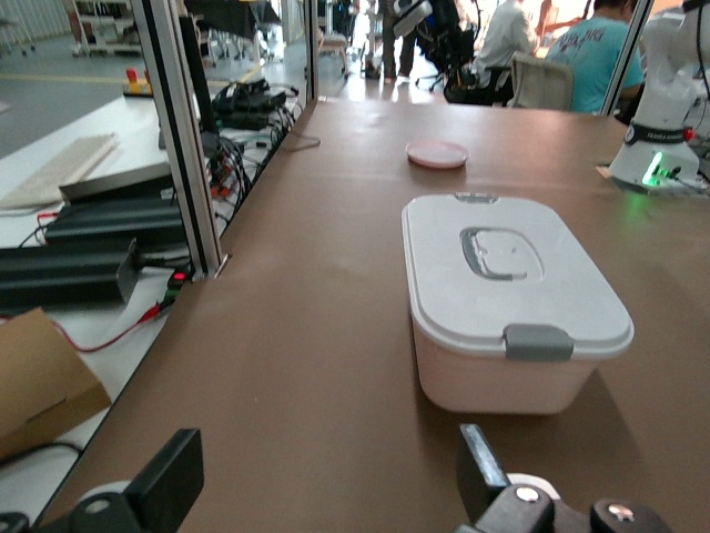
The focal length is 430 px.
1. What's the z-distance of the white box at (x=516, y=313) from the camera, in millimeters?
About 451 mm
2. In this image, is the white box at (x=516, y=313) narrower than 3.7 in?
No
